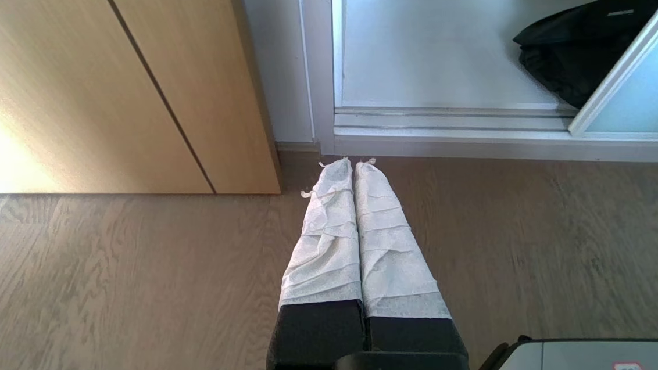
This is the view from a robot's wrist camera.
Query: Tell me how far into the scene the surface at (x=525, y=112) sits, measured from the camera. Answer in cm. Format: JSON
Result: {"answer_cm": 90.9}
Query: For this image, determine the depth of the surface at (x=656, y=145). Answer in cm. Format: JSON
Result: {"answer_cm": 87.3}
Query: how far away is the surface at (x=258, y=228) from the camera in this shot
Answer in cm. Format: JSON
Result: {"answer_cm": 83.8}
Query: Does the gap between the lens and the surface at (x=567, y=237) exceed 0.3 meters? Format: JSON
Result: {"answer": true}
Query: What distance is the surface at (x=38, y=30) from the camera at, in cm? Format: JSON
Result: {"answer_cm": 49.8}
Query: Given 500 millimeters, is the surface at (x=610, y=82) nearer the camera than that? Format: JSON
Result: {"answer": false}
